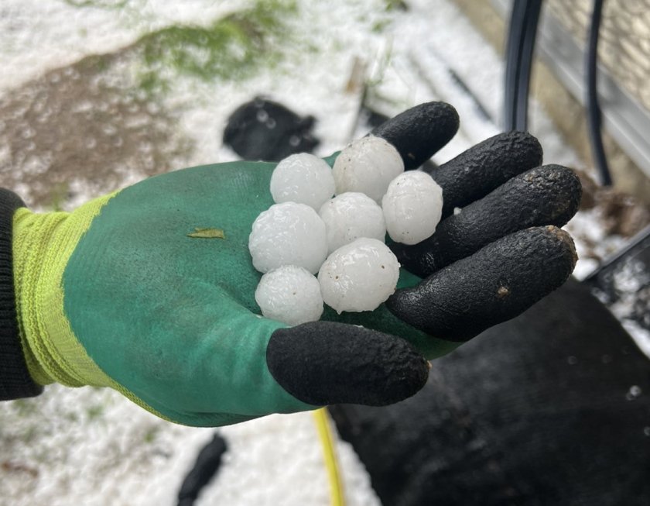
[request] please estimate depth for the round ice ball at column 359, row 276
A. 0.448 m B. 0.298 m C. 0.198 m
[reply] B. 0.298 m
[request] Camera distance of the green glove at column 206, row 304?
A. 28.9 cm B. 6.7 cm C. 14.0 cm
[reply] A. 28.9 cm
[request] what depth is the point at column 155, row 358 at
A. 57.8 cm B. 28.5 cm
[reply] B. 28.5 cm
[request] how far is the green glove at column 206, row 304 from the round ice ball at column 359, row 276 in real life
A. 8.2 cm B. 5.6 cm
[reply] B. 5.6 cm
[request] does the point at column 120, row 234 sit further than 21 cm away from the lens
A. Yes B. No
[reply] A. Yes
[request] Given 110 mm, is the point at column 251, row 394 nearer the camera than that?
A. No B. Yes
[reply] A. No
